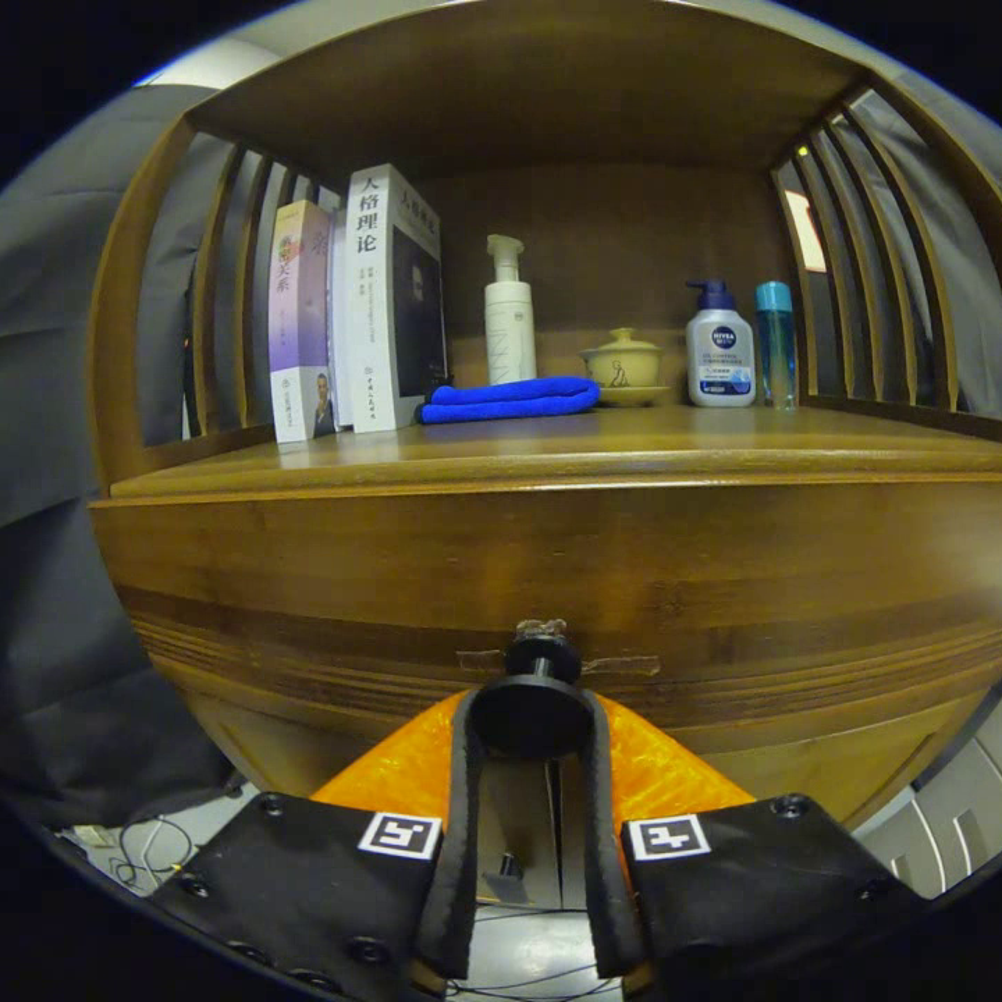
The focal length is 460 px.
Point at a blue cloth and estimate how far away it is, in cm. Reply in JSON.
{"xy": [535, 398], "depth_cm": 33.8}
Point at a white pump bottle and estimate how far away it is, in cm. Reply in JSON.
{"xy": [510, 294], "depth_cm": 36.3}
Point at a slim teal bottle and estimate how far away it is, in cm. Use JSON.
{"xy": [775, 336], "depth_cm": 36.0}
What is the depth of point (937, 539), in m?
0.14
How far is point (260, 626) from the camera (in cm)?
18.3
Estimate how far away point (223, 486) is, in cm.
16.9
